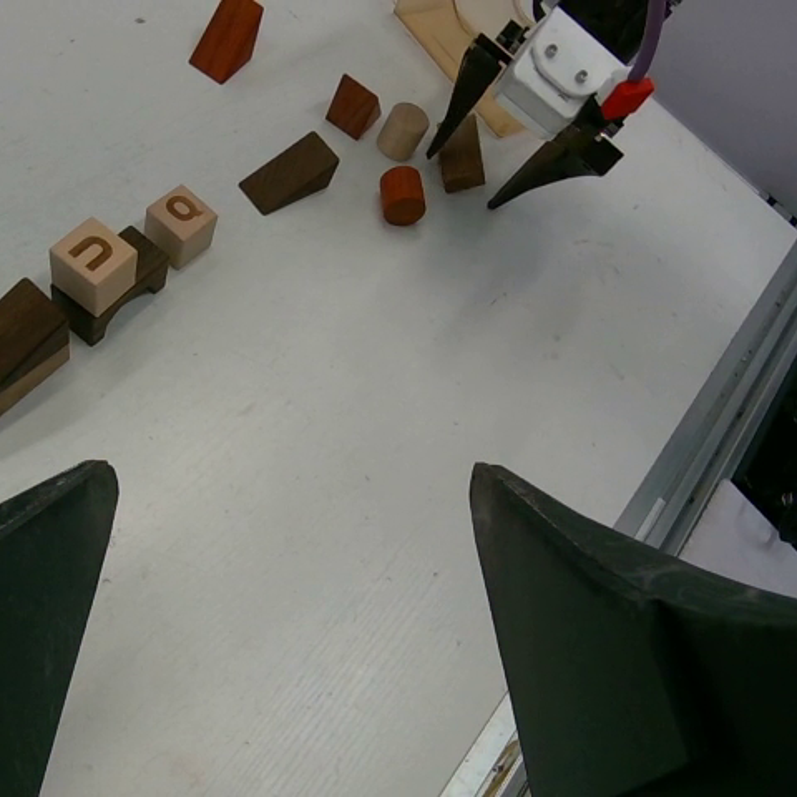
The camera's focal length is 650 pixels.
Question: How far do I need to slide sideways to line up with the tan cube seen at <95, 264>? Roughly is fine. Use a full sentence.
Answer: The off-center distance of the tan cube seen at <95, 264> from the gripper centerline is 4 inches to the left.

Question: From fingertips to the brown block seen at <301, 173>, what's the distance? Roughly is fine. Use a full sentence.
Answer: The Euclidean distance from the gripper fingertips to the brown block seen at <301, 173> is 13 inches.

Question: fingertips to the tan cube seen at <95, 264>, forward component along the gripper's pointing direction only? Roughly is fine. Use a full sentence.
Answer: In the gripper's forward direction, the gap from the tips to the tan cube seen at <95, 264> measures 7 inches.

